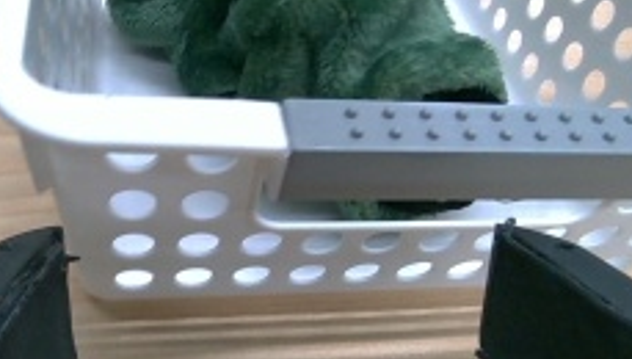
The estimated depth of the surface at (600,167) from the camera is 4 inches.
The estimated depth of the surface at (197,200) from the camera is 4 inches.
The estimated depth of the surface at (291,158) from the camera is 4 inches.
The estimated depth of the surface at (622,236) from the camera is 6 inches.
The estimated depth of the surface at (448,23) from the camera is 6 inches.
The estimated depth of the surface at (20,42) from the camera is 4 inches.
